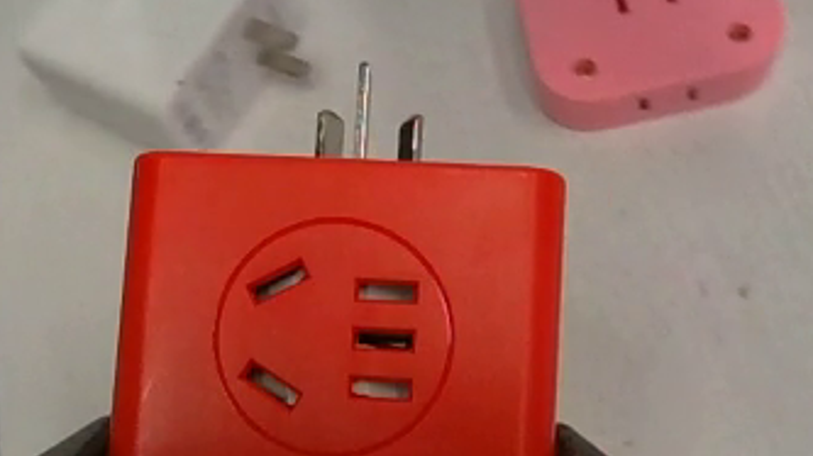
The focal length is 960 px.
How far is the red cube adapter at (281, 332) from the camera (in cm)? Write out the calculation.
Real span: about 5.6 cm
Edge pixels: (124, 321), (555, 352)
Span in pixels = sqrt((555 - 124)^2 + (352 - 321)^2) = 432 px
Depth = focal length * real span / span in pixels = 960 * 5.6 / 432 = 12.4 cm
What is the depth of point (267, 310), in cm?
12.3
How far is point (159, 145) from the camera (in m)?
0.275
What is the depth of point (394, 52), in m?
0.282
